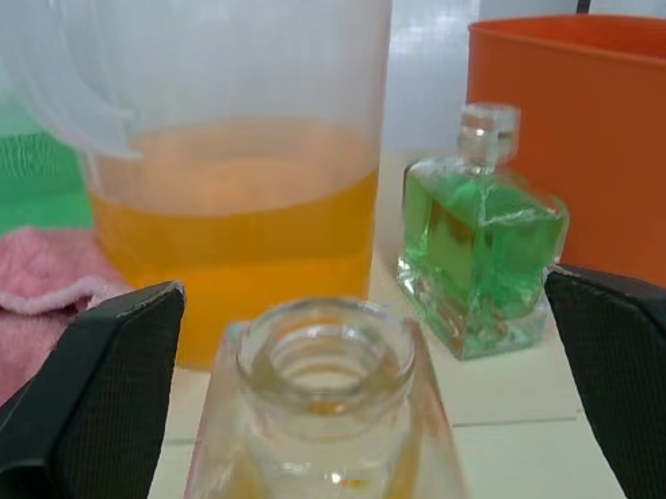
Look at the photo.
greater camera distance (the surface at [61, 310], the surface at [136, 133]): the surface at [61, 310]
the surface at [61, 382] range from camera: 61 millimetres
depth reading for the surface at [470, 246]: 266 millimetres
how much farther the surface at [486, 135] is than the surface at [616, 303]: 195 millimetres
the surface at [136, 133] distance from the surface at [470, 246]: 164 millimetres
